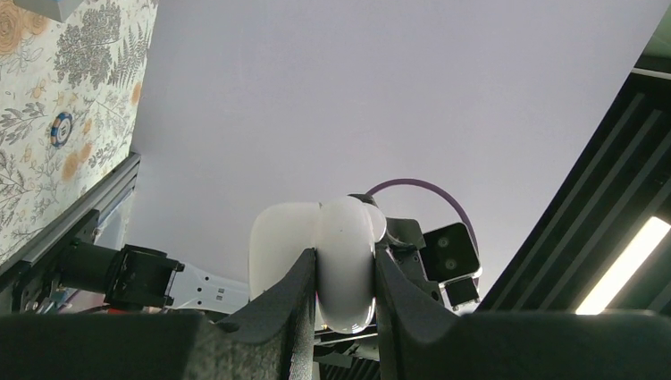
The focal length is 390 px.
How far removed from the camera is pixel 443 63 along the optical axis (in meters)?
0.78

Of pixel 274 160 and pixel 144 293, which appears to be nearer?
pixel 144 293

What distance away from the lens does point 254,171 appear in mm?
841

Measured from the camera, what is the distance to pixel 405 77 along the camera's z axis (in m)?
0.79

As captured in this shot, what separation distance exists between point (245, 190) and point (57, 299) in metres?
0.40

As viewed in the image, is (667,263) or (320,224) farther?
(667,263)

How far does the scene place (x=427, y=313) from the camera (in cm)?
8.0

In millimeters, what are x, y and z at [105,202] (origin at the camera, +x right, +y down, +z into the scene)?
(-386, 22, 661)

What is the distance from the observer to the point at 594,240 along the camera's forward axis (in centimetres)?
202.3

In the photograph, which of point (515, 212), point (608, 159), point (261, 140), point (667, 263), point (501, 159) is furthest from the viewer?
point (608, 159)

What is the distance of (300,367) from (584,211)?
245.6 cm

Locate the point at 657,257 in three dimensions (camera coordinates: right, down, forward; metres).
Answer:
(1.518, 0.320, 1.712)

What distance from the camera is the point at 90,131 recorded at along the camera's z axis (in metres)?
0.52

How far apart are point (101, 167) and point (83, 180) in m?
0.06

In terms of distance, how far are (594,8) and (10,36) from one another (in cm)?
92.9

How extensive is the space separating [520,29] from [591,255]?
1769 mm

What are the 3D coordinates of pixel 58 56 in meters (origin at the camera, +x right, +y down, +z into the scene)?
(-0.269, -0.129, 0.388)

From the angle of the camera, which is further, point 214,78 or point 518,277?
point 518,277

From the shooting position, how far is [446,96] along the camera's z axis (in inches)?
31.76

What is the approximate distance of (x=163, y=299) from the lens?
530mm

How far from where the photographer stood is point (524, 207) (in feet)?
3.11

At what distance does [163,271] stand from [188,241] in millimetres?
376

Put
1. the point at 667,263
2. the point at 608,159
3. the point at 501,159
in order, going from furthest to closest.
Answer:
the point at 608,159
the point at 667,263
the point at 501,159
